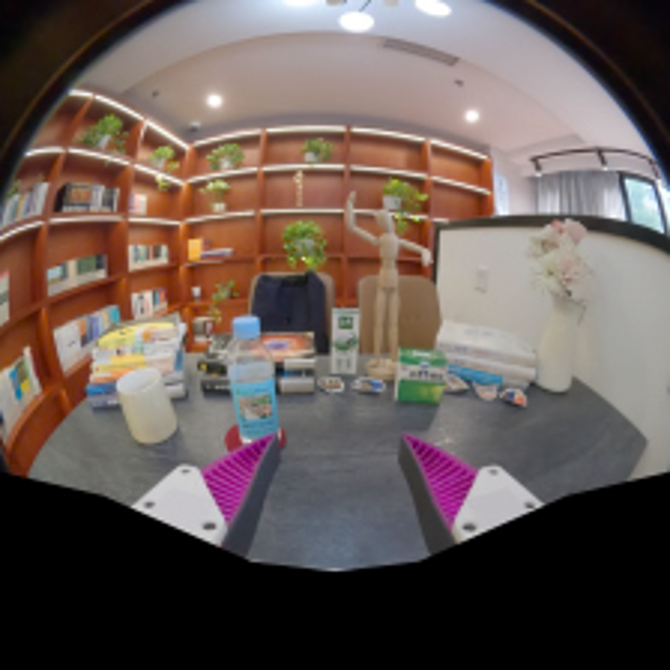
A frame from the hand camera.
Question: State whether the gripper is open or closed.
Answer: open

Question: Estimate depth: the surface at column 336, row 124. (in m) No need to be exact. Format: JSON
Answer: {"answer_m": 1.87}

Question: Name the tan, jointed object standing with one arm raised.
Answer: a wooden artist's mannequin

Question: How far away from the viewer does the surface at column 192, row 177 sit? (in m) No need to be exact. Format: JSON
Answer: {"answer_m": 1.85}

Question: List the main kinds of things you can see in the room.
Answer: bookshelves, books, plants, chairs, table, bottle, mannequin, flowers in a vase

